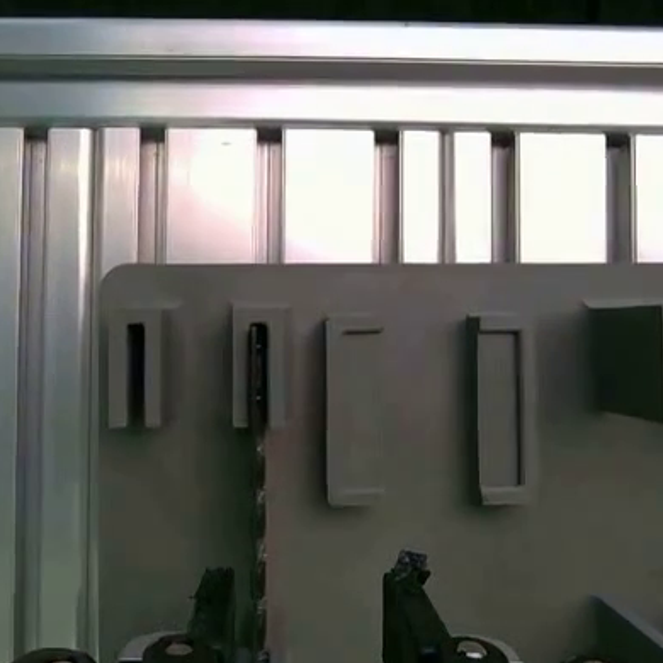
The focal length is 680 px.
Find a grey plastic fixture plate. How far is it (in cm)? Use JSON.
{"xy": [444, 430], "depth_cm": 21.9}
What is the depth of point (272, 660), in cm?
21.3
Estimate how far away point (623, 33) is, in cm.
22.9
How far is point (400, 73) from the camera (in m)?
0.23
